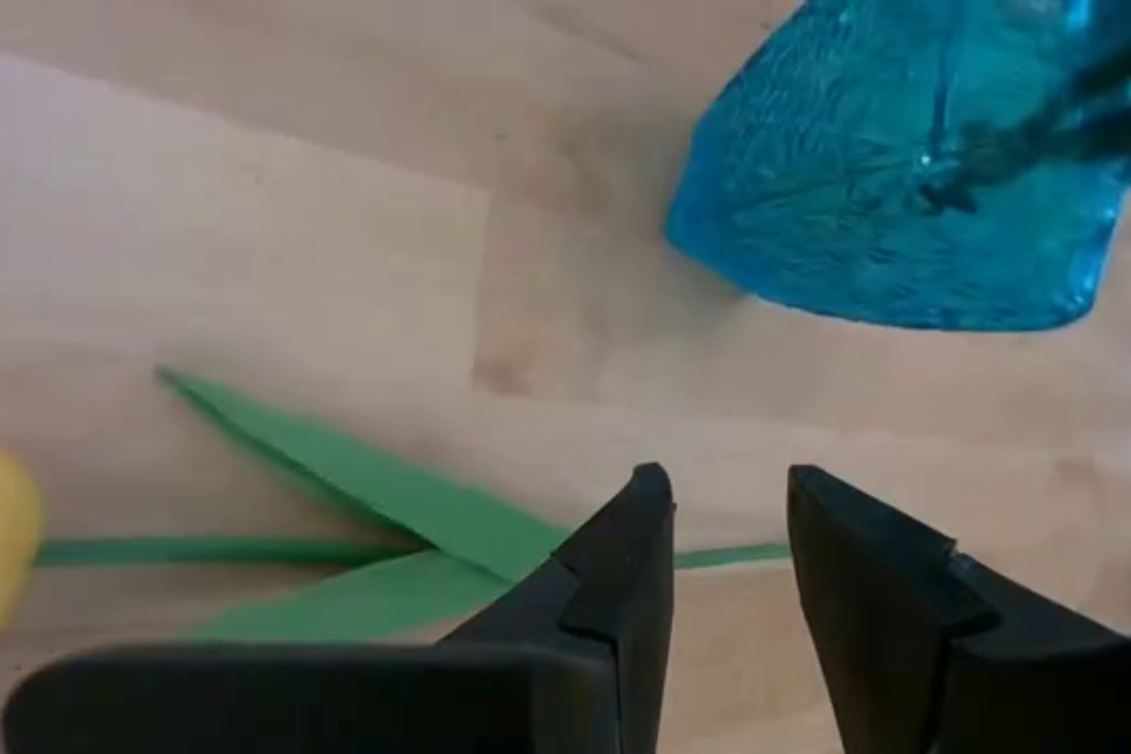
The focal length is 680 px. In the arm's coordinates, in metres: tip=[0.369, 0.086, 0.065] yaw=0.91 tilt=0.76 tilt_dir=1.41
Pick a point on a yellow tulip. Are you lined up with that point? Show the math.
Yellow tulip: pixel (13, 493)
Going straight down, the gripper lands at: (516, 461)
Offset right in the image ≈ -0.088 m
Offset up in the image ≈ 0.004 m
Image right, in the arm's axes = (cos(yaw), sin(yaw)) = (cos(0.91), sin(0.91)) = (0.614, 0.790)
Image up, in the arm's axes = (-sin(yaw), cos(yaw)) = (-0.790, 0.614)
Move = offset right * image right + offset up * image up = -0.088 * (0.614, 0.790) + 0.004 * (-0.790, 0.614) = (-0.057, -0.067) m
Target = tip + move = (0.369, 0.086) + (-0.057, -0.067) = (0.312, 0.019) m
Distance to move = sqrt((-0.057)^2 + (-0.067)^2) = 0.088 m
Lined up (within 0.02 m)? 0.088 >= 0.02, so no
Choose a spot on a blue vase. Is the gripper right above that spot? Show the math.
Blue vase: pixel (930, 137)
Going straight down, the gripper lands at: (516, 461)
Offset right in the image ≈ 0.040 m
Offset up in the image ≈ 0.064 m
Image right, in the arm's axes = (cos(yaw), sin(yaw)) = (cos(0.91), sin(0.91)) = (0.614, 0.790)
Image up, in the arm's axes = (-sin(yaw), cos(yaw)) = (-0.790, 0.614)
Move = offset right * image right + offset up * image up = 0.040 * (0.614, 0.790) + 0.064 * (-0.790, 0.614) = (-0.026, 0.071) m
Target = tip + move = (0.369, 0.086) + (-0.026, 0.071) = (0.343, 0.157) m
Distance to move = sqrt((-0.026)^2 + 0.071^2) = 0.076 m
Lined up (within 0.02 m)? 0.076 >= 0.02, so no
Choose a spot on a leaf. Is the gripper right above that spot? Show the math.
Leaf: pixel (445, 512)
Going straight down, the gripper lands at: (516, 461)
Offset right in the image ≈ -0.020 m
Offset up in the image ≈ -0.009 m
Image right, in the arm's axes = (cos(yaw), sin(yaw)) = (cos(0.91), sin(0.91)) = (0.614, 0.790)
Image up, in the arm's axes = (-sin(yaw), cos(yaw)) = (-0.790, 0.614)
Move = offset right * image right + offset up * image up = -0.020 * (0.614, 0.790) + (-0.009) * (-0.790, 0.614) = (-0.005, -0.021) m
Target = tip + move = (0.369, 0.086) + (-0.005, -0.021) = (0.364, 0.065) m
Distance to move = sqrt((-0.005)^2 + (-0.021)^2) = 0.022 m
Lined up (within 0.02 m)? 0.022 >= 0.02, so no
